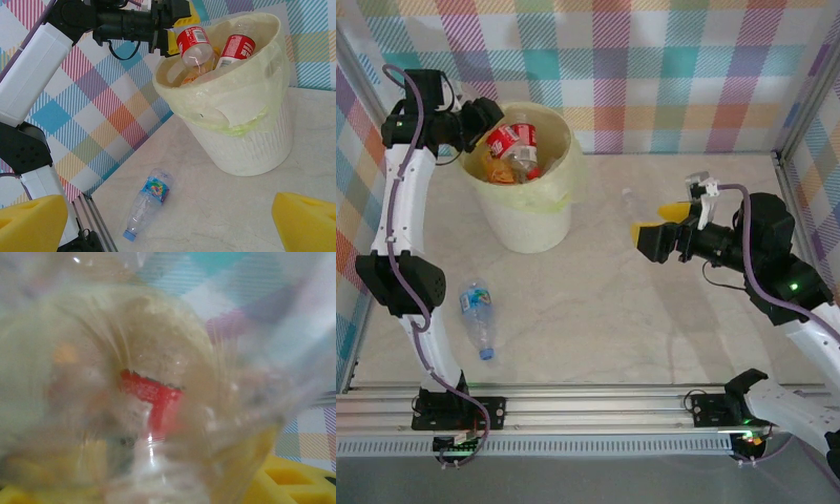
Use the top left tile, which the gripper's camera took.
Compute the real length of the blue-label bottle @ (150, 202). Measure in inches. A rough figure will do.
Roughly 8 inches

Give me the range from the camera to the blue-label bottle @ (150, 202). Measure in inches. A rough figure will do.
Roughly 21 inches

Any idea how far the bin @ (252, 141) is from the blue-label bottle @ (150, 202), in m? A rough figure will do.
Roughly 0.30 metres

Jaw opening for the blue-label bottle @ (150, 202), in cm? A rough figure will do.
Roughly 7 centimetres

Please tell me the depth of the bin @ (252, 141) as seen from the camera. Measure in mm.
Roughly 412 millimetres

